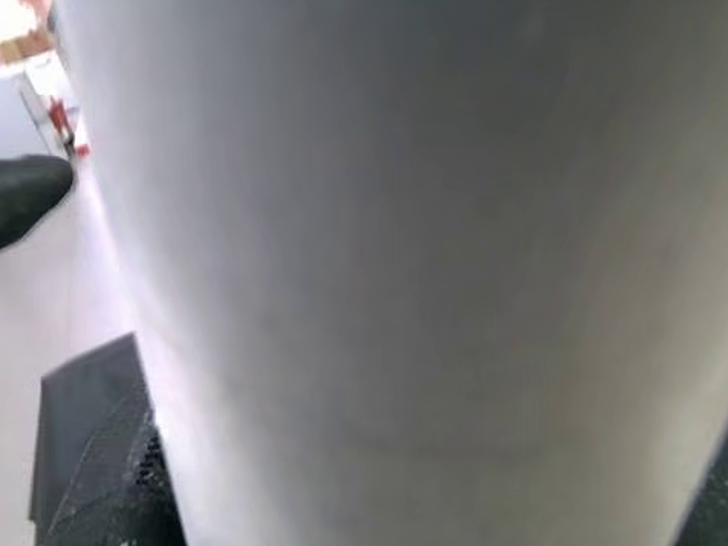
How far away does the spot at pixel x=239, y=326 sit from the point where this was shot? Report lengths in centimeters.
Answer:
Somewhere near 5.2 cm.
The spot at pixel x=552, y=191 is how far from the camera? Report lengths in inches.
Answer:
Around 1.7 in.
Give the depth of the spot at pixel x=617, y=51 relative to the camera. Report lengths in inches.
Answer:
It's 1.6 in away.
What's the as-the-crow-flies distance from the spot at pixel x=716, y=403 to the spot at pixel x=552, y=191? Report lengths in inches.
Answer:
approx 1.2 in
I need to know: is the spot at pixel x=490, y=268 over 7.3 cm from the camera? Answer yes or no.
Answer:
no
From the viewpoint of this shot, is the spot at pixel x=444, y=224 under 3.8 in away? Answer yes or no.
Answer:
yes
